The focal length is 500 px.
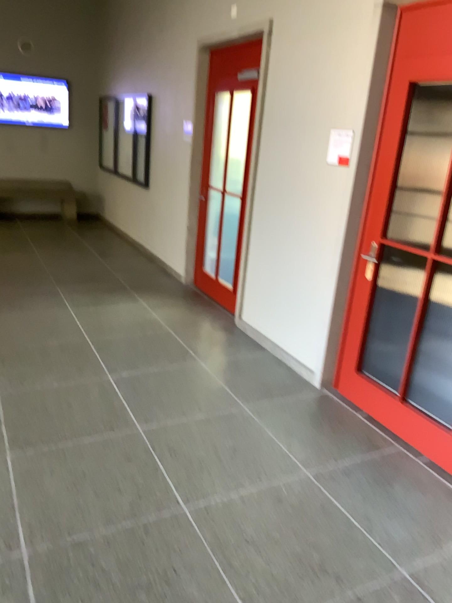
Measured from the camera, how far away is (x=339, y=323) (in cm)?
334

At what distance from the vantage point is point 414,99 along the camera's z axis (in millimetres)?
2932

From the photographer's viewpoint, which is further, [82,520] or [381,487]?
[381,487]

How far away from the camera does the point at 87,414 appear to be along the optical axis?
3014 millimetres

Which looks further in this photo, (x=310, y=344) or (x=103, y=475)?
(x=310, y=344)

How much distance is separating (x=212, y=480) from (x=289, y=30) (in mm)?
3071

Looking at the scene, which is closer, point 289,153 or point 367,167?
point 367,167

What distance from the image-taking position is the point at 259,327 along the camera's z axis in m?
4.26

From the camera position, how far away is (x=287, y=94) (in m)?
3.71

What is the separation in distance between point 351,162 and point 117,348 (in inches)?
86.4

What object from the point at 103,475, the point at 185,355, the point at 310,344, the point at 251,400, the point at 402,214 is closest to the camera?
the point at 103,475

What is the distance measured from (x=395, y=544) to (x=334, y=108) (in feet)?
8.25

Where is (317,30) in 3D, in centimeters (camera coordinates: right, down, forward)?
(61, -175, 335)

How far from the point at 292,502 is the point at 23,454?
1.38 m

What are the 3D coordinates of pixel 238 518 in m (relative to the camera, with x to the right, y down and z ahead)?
(0.06, 1.02, 2.30)

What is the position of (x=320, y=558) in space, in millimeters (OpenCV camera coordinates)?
(396, 1097, 2102)

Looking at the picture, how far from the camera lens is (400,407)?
298 cm

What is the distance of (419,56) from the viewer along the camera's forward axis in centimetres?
272

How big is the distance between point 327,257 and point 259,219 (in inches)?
36.7

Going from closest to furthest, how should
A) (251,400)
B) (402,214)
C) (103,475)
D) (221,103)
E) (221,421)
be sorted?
(103,475) < (221,421) < (251,400) < (402,214) < (221,103)

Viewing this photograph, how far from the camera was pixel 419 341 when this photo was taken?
357cm

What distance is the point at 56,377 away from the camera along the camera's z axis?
3447 millimetres

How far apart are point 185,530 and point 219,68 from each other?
3.94m
